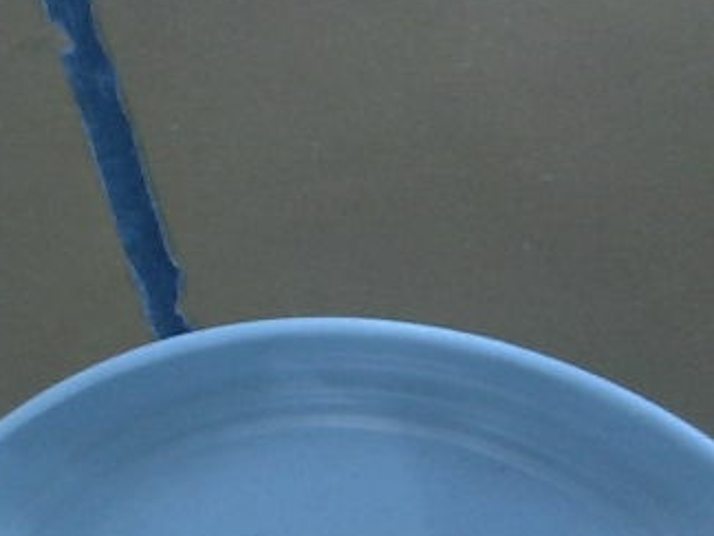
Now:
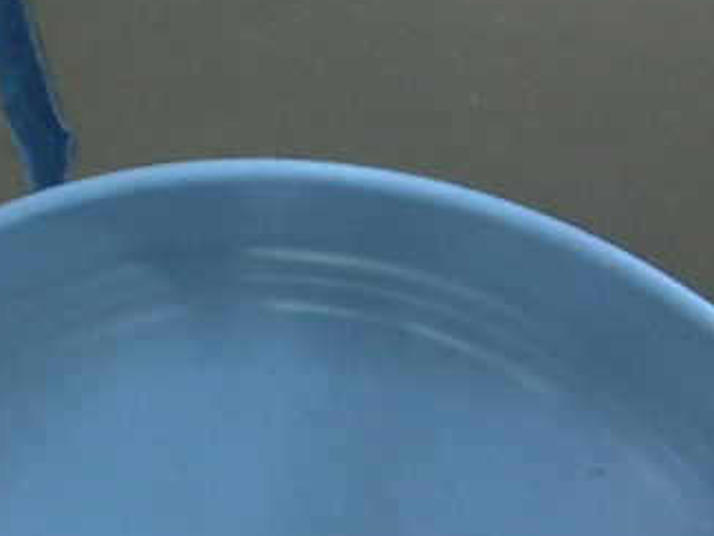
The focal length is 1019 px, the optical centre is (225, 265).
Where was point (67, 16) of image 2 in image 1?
[177, 171]
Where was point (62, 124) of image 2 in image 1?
[174, 261]
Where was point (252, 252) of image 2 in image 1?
[334, 383]
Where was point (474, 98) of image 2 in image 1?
[525, 245]
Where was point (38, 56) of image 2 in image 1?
[153, 204]
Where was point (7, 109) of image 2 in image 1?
[128, 248]
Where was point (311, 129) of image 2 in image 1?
[385, 269]
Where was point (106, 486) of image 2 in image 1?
out of view
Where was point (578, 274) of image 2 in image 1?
[607, 416]
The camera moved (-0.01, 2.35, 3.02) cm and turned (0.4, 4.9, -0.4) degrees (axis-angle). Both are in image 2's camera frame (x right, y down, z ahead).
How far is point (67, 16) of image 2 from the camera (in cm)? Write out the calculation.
In image 1: (177, 171)
Lens distortion: small
Corrected for the turn = (177, 171) rotated by (-0.4, -4.9, 0.4) degrees = (90, 177)
Parallax in y = 177 - 16 = 161 px
Pixels from centre = 177 - 265 = -88 px
Depth = (focal length * move down - pixels from centre * move ahead) / parallax = (1019 * 2.35 - (-88) * 3.02) / 161 = (2394.65 - (-265.76)) / 161 = 2660.41 / 161 = 16.5 cm
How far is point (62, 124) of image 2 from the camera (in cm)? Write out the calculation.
In image 1: (174, 261)
Lens distortion: small
Corrected for the turn = (174, 261) rotated by (-0.4, -4.9, 0.4) degrees = (86, 267)
Parallax in y = 267 - 124 = 143 px
Pixels from centre = 267 - 265 = 2 px
Depth = (focal length * move down - pixels from centre * move ahead) / parallax = (1019 * 2.35 - 2 * 3.02) / 143 = (2394.65 - 6.04) / 143 = 2388.61 / 143 = 16.7 cm
